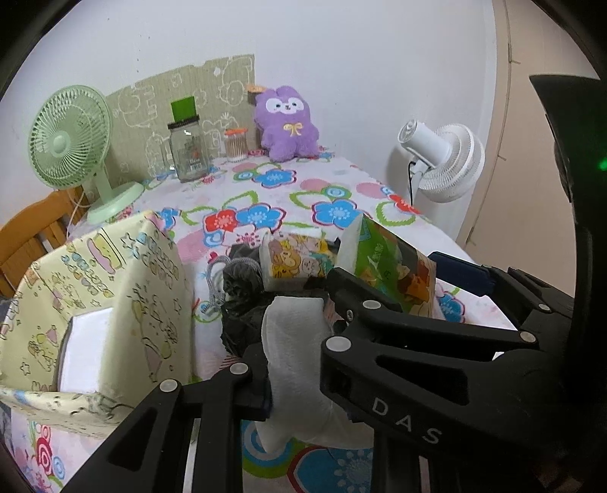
[request] Quick one: depth of pixel (265, 226)?
A) 442 millimetres
B) 199 millimetres
C) 296 millimetres
[reply] C
[request] Distance, pixel (194, 259) to pixel (269, 348)?
A) 445 millimetres
B) 209 millimetres
[reply] B
[request] how far is it pixel (245, 365) to pixel (227, 128)
A) 151 millimetres
B) 305 millimetres
C) 617 millimetres
D) 74 millimetres
[reply] C
[request] How far back from the lens is pixel (175, 142)?
A) 1075 millimetres
B) 375 millimetres
C) 635 millimetres
[reply] B
[request] How much more distant from the viewpoint is pixel (194, 259) than pixel (269, 348)?
A) 169 millimetres
B) 264 millimetres
[reply] A
